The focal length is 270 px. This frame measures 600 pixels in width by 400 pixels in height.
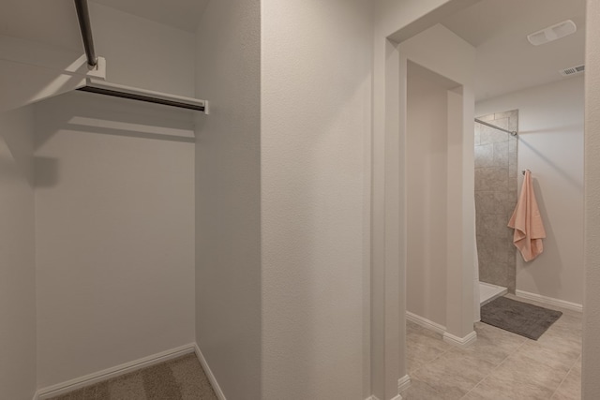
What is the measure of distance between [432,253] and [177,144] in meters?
2.45

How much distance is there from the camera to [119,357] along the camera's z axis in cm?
190

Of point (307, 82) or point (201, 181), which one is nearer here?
point (307, 82)

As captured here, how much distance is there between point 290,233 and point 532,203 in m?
3.49

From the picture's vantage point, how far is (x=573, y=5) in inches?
76.3

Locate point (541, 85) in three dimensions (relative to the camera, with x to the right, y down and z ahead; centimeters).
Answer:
(301, -143, 331)

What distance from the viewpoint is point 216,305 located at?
1.73 m

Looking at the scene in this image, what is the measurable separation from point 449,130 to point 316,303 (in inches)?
76.2

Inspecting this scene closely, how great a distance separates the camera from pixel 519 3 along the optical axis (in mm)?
1926

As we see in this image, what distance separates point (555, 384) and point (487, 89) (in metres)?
3.28

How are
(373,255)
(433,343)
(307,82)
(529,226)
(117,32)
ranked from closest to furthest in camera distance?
1. (307,82)
2. (373,255)
3. (117,32)
4. (433,343)
5. (529,226)

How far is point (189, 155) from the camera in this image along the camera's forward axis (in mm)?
2148

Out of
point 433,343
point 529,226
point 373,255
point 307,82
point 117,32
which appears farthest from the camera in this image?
point 529,226

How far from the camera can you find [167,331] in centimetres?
207

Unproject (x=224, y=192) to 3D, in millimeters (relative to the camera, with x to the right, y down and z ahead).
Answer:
(-448, -45, 1576)

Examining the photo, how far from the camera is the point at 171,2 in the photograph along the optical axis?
1.81m

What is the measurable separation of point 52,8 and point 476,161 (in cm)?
450

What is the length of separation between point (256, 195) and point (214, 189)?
64 centimetres

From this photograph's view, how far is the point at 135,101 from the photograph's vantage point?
1.92 metres

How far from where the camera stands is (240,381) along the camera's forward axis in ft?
4.55

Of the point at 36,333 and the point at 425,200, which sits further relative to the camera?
the point at 425,200

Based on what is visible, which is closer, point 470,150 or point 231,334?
point 231,334

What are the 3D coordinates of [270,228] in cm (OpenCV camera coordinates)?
(-13, 13, 120)
